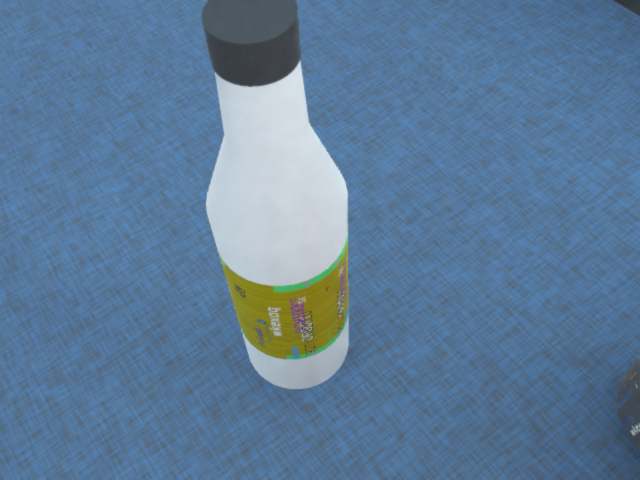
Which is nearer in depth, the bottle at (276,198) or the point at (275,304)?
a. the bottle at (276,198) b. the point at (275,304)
a
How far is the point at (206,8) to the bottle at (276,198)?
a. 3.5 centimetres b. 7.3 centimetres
b
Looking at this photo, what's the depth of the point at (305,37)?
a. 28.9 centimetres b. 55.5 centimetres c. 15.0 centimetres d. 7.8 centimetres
b
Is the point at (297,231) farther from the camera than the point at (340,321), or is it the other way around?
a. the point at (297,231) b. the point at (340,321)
b
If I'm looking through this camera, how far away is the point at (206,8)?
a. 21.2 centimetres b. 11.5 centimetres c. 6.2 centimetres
a
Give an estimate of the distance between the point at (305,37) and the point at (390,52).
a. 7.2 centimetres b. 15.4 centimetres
a
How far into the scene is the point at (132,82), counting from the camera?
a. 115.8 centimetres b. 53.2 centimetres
b
